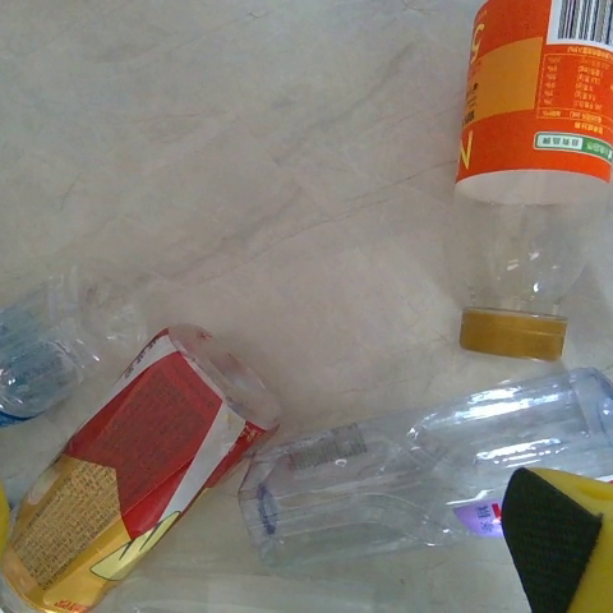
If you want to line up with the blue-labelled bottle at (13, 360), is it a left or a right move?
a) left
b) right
a
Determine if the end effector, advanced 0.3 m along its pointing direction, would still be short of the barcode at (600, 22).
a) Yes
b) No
b
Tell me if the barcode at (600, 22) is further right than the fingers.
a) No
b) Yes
b
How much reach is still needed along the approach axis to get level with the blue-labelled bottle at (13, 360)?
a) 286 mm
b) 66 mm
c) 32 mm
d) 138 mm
d
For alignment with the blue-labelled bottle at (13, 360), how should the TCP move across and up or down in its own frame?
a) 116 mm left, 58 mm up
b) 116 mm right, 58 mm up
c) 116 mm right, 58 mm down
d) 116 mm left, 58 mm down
d
